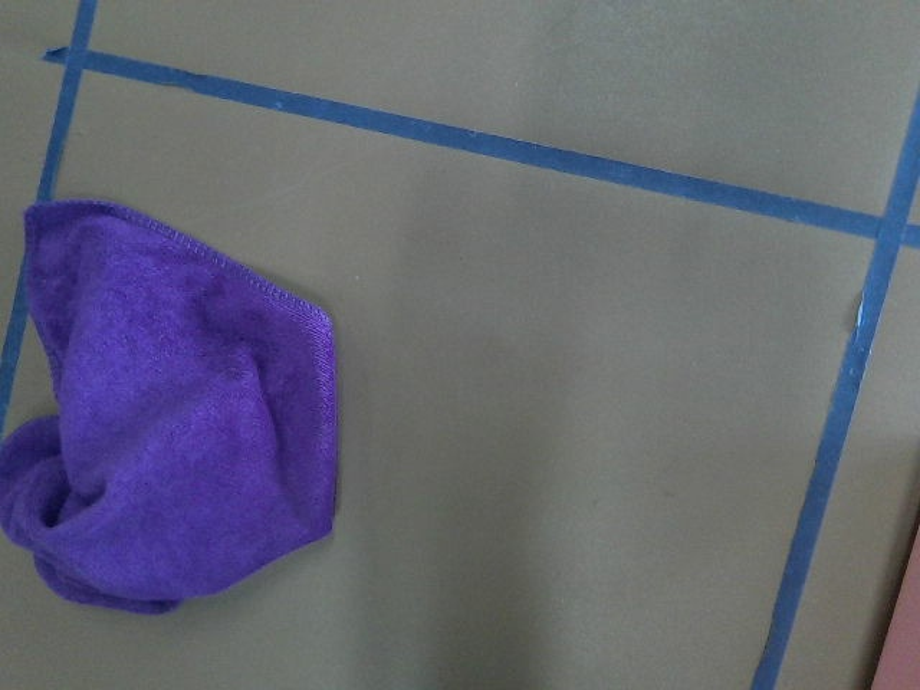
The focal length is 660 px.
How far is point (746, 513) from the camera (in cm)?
30.4
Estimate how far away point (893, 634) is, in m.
0.289
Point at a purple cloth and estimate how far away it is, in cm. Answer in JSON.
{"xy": [180, 473], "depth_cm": 28.6}
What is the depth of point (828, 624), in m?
0.300
